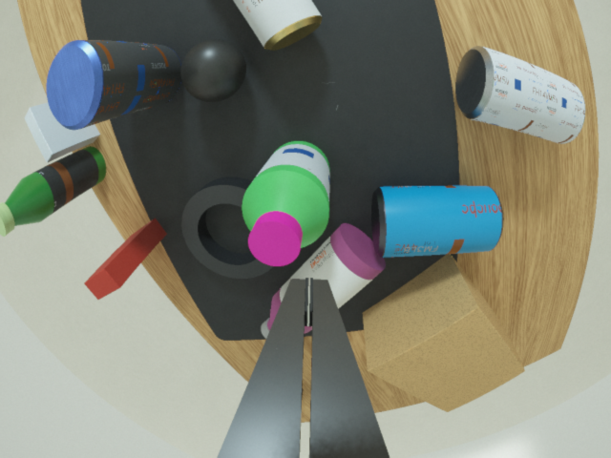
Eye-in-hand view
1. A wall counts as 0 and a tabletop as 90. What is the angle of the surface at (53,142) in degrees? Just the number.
0
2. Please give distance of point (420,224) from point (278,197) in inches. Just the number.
5
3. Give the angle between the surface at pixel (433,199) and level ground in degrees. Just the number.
61
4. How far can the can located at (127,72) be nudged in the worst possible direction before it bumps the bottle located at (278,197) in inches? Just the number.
5
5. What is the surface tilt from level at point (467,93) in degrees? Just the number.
90
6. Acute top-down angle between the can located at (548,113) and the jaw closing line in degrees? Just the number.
1
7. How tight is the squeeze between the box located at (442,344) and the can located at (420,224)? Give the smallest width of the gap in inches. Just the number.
1
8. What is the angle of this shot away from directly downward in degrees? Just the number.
30
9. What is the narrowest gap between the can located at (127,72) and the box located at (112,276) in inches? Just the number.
5
